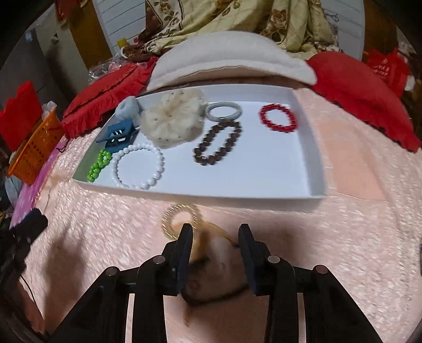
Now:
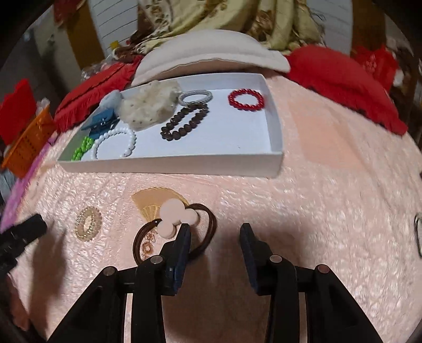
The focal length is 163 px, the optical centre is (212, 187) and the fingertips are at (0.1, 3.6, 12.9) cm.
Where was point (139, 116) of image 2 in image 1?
[165, 133]
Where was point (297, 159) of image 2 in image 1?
[330, 192]
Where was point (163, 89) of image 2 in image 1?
[190, 101]
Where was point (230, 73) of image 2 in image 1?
[259, 85]
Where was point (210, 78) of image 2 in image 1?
[237, 89]
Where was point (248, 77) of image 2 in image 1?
[279, 92]
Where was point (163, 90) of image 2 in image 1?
[190, 103]
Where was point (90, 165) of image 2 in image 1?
[114, 190]
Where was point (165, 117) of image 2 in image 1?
[195, 134]
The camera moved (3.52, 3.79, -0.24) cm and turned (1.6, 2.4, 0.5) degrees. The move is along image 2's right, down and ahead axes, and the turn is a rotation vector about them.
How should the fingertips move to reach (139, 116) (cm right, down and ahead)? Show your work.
Match in image 1: (165, 133)
Lens distortion: too large to triangulate
Depth by eye ~ 20.2 cm
Right of the camera ~ -10.5 cm
Down from the camera ~ -10.2 cm
From the fingertips = (right, down, depth) - fingertips = (-10.5, -10.2, 20.2) - (0.1, 3.6, 12.9) = (-10.6, -13.8, 7.3) cm
Would closing now pinch that exact spot? no
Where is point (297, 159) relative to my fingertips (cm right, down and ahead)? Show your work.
Match in image 1: (330, 192)
Lens distortion: too large to triangulate
Depth by eye ~ 15.6 cm
Right of the camera ~ 9.1 cm
Down from the camera ~ -3.0 cm
From the fingertips = (right, down, depth) - fingertips = (9.1, -3.0, 15.6) - (0.1, 3.6, 12.9) = (9.0, -6.6, 2.7) cm
Would closing now pinch that exact spot? no
